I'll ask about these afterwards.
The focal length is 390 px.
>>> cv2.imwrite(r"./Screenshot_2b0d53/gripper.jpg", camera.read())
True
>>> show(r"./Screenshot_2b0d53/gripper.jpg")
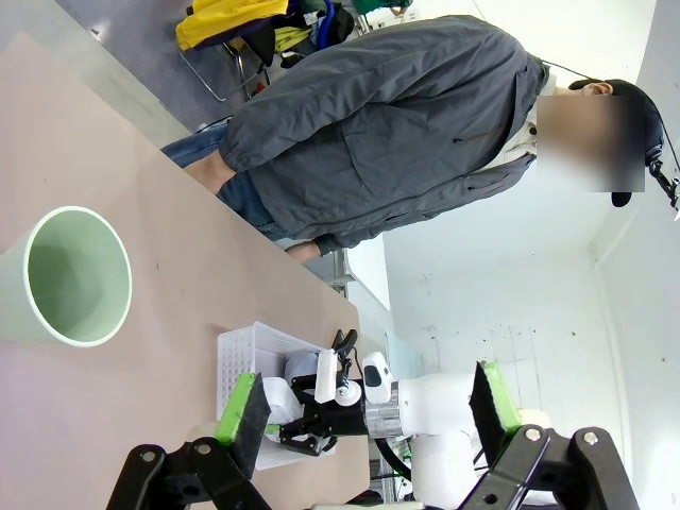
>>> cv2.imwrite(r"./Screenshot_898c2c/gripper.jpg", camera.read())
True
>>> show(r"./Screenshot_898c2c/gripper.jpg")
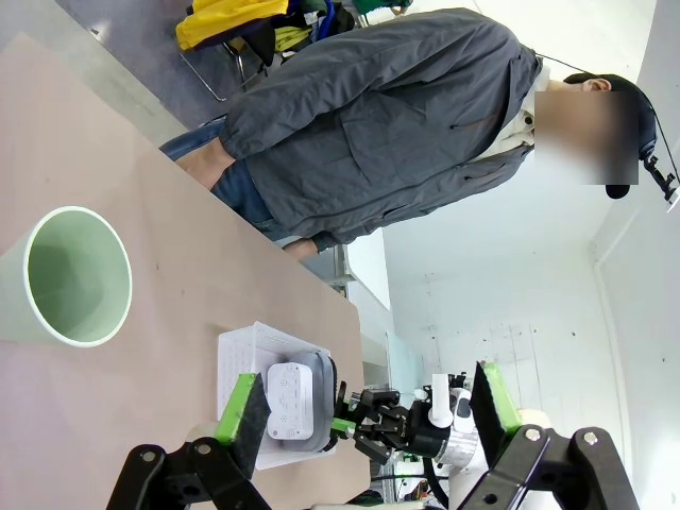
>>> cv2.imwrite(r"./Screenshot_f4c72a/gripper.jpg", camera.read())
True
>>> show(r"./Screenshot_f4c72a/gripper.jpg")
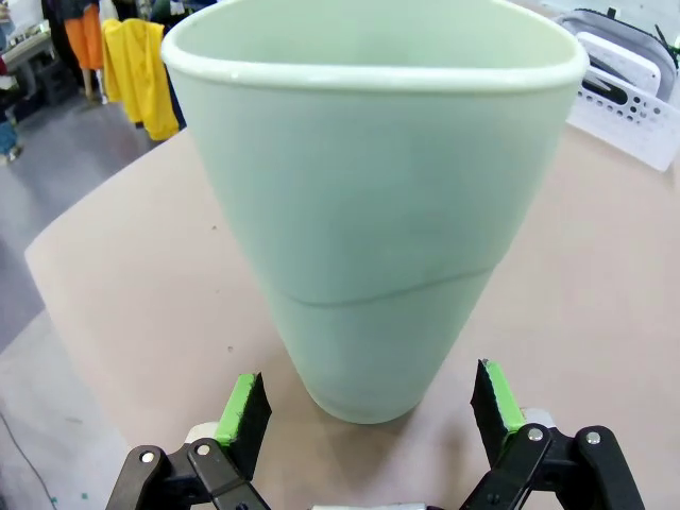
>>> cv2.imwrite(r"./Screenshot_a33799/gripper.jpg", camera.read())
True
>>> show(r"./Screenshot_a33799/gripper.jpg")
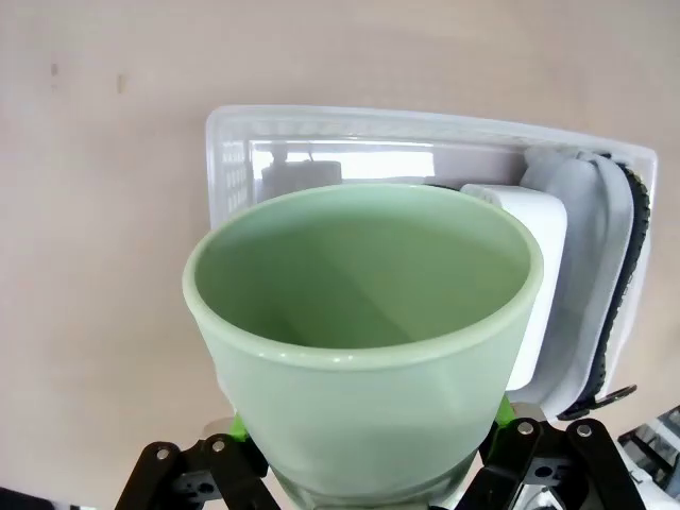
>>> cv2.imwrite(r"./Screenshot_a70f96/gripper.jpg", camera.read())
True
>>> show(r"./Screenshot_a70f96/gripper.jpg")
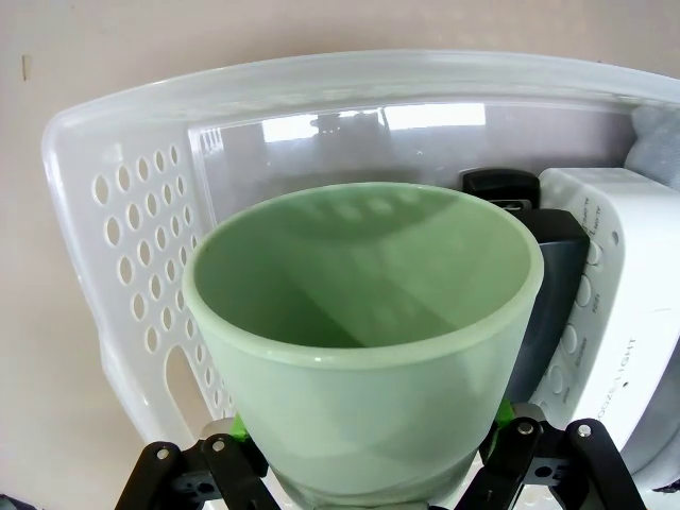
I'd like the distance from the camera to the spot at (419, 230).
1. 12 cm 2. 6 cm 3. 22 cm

1

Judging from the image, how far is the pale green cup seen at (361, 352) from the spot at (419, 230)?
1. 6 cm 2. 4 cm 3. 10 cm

1

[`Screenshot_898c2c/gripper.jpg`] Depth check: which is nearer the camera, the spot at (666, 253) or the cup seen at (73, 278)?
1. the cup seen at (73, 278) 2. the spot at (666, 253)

1

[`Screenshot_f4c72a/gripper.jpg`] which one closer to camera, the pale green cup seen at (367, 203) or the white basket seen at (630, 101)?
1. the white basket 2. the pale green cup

2

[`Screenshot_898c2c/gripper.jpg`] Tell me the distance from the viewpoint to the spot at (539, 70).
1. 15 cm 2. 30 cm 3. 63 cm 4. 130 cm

3

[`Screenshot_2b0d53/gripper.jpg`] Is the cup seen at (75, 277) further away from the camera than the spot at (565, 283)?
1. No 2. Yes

1

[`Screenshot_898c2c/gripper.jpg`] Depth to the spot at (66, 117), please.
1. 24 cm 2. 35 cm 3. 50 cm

2

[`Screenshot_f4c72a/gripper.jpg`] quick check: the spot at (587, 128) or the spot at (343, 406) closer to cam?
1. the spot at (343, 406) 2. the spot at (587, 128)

1

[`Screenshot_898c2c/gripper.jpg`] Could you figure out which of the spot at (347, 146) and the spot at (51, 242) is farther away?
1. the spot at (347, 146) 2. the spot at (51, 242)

1

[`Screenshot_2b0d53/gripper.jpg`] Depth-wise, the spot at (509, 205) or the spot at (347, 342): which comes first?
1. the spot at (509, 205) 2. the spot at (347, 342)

2

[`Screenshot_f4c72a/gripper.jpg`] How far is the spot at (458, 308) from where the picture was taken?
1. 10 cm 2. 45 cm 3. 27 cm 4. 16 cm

1

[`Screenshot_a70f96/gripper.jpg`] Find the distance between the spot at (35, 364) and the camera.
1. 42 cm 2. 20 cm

2

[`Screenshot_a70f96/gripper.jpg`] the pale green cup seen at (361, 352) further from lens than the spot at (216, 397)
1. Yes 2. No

2

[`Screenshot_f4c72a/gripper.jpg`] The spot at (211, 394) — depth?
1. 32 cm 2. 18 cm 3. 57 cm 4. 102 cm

2

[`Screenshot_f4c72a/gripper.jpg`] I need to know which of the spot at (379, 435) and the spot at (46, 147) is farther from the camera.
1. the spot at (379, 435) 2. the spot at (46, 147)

2

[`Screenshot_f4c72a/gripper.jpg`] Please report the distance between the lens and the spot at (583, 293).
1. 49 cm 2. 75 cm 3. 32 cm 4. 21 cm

4

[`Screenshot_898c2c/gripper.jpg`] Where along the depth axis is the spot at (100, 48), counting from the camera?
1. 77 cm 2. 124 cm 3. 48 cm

2

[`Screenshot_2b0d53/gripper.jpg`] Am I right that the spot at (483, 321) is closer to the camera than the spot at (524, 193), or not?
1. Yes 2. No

2

